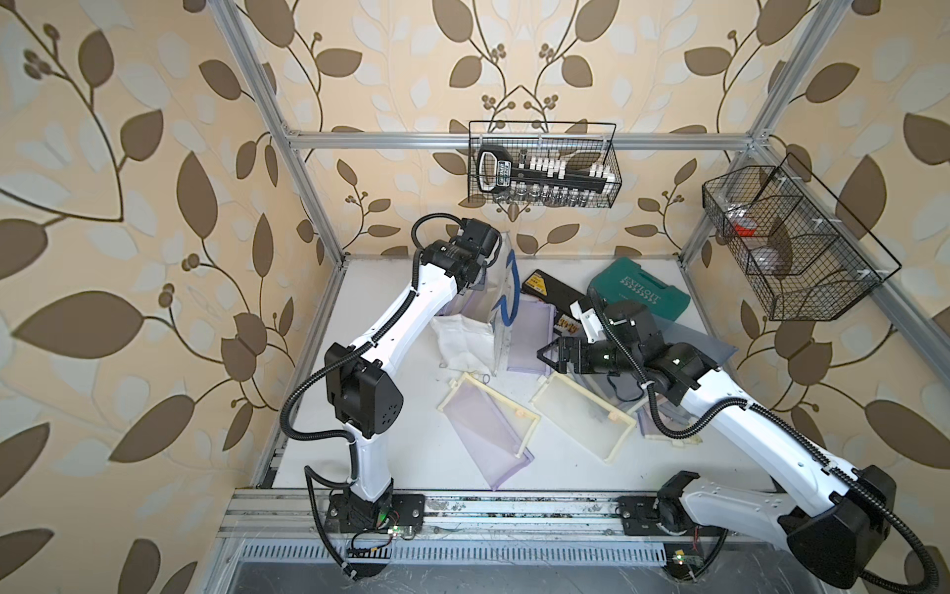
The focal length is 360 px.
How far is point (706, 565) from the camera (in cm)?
69.4
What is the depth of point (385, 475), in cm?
64.8
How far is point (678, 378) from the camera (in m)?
0.511
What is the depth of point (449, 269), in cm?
57.1
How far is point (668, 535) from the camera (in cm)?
72.9
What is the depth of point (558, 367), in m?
0.656
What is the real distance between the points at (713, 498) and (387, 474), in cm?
54.8
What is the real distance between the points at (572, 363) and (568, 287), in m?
0.512
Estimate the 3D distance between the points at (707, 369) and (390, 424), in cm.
46.8
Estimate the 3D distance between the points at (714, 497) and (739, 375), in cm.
55.2
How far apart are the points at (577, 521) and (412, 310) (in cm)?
58.1
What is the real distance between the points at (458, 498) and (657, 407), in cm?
49.6
